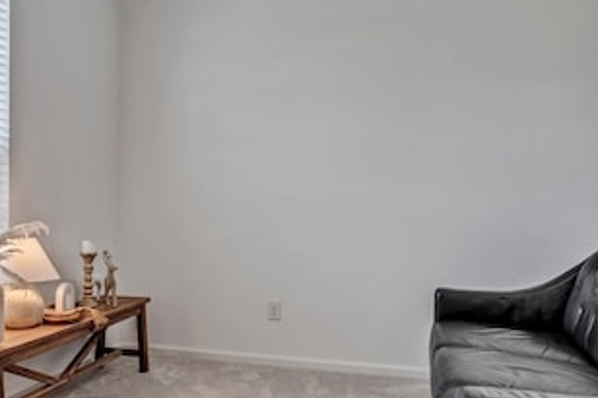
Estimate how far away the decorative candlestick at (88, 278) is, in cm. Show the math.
Edges: (89, 240), (89, 307)
Actual span ≈ 36.8 cm
Span in pixels = 307 − 240 = 67 px
Focal length ≈ 600 px
Depth = focal length × actual span ÷ span in pixels = 600 × 36.8 ÷ 67 = 329.6 cm
